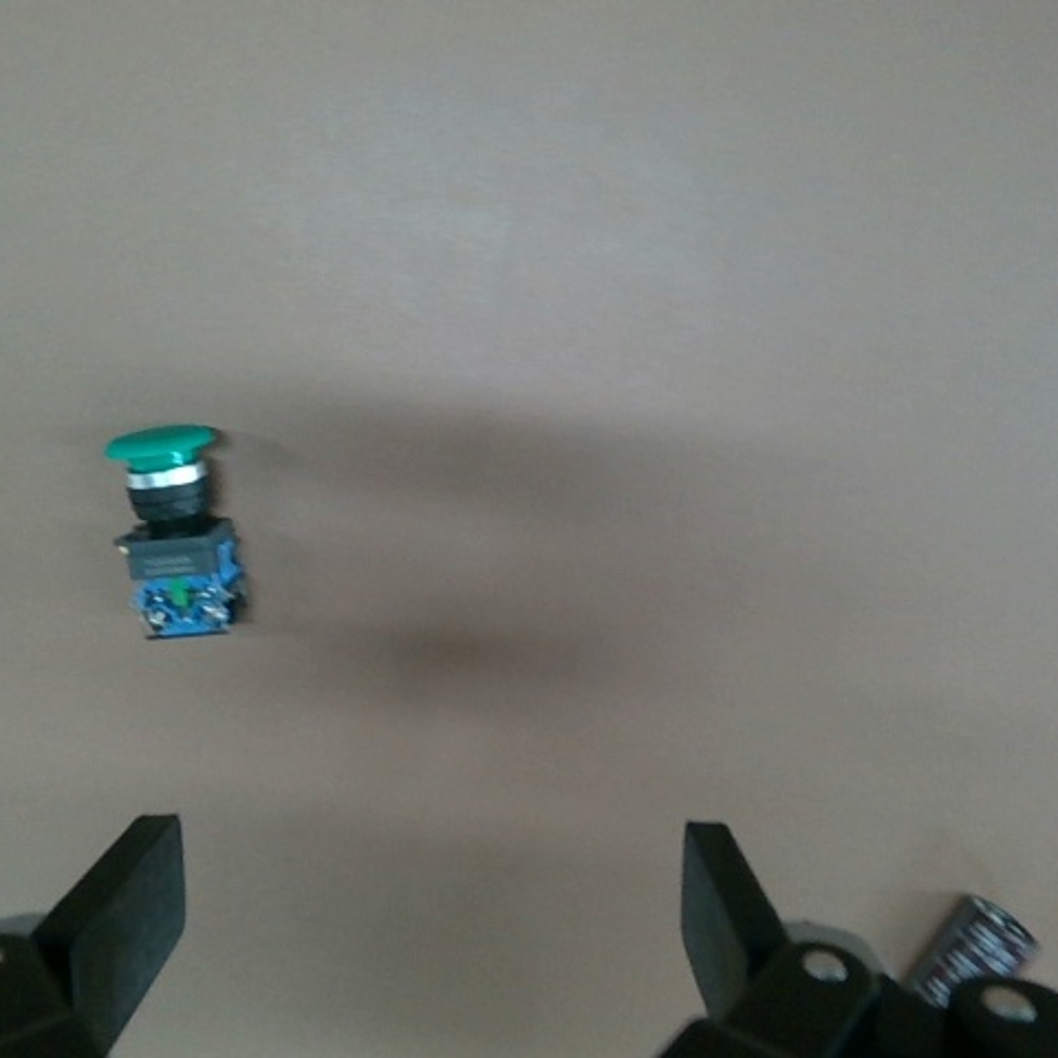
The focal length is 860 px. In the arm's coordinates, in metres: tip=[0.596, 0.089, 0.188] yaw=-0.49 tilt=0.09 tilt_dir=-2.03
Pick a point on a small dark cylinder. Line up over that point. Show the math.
Small dark cylinder: pixel (977, 942)
Spot straight below the gripper: (464, 584)
Offset right in the picture ≈ 0.225 m
Offset up in the picture ≈ -0.162 m
Picture right, in the arm's axes = (cos(yaw), sin(yaw)) = (cos(-0.49), sin(-0.49)) = (0.882, -0.471)
Picture up, in the arm's axes = (-sin(yaw), cos(yaw)) = (0.471, 0.882)
Move = offset right × picture right + offset up × picture up = 0.225 × (0.882, -0.471) + (-0.162) × (0.471, 0.882) = (0.122, -0.249) m
Goal = tip + move = (0.596, 0.089) + (0.122, -0.249) = (0.718, -0.160) m
Distance to move = √(0.122² + (-0.249)²) = 0.277 m
Already lined up (within 0.02 m)? 0.277 ≥ 0.02, so no
